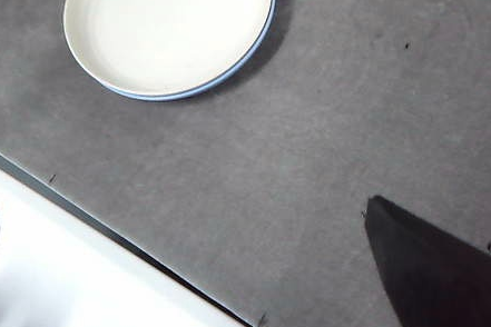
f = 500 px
Input: Lateral offset direction of the stacked plates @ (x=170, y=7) relative to the TCP: left or right?
Output: Left.
